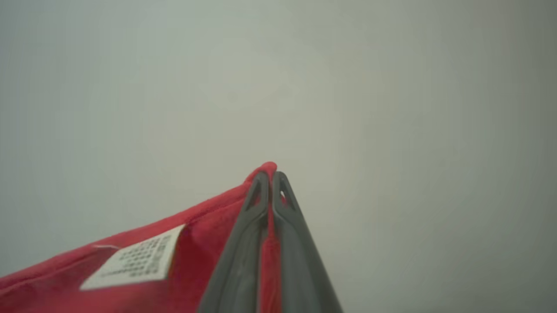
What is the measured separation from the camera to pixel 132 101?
0.45 m

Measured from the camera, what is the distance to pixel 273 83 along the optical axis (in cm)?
42.8

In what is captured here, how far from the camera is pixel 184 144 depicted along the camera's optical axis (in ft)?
1.49

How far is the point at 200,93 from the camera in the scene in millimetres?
439

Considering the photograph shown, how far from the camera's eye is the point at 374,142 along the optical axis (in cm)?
39.7

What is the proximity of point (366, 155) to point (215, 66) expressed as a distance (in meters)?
0.35

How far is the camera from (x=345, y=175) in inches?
16.71

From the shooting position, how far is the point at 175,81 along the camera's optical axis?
444 mm

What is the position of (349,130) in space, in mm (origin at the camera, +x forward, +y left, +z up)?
(401, -132, 80)

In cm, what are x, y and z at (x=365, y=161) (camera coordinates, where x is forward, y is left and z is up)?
(40.4, -16.4, 2.1)

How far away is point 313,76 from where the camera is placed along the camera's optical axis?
1.313 feet

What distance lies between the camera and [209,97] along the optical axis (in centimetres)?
44.0

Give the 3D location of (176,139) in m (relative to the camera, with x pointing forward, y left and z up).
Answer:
(0.454, 0.222, 0.071)
